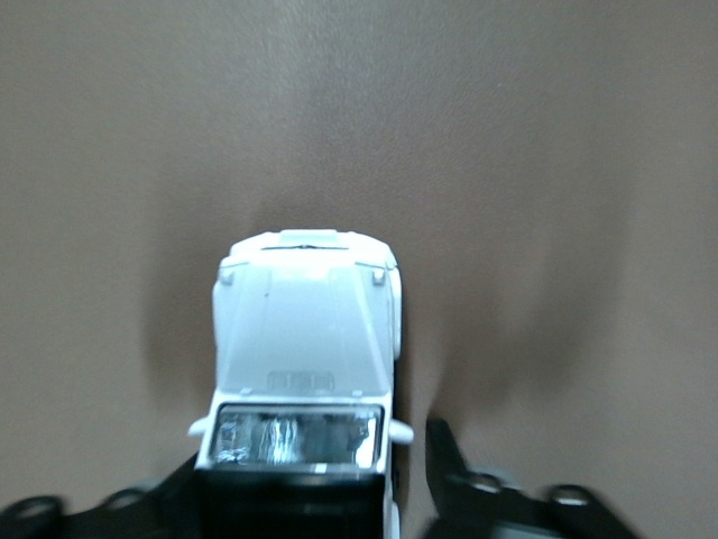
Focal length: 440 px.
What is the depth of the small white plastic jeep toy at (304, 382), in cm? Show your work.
Real size ~ 4.6 cm
Opposite edges: (216, 381), (394, 385)
Size in the image = sqrt((394 - 216)**2 + (385 - 381)**2) = 178 px
Distance = focal length * real size / size in the image = 440 * 4.6 / 178 = 11.4 cm
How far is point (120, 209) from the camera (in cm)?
13.9
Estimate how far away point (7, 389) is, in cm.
14.9
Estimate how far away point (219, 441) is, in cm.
10.8
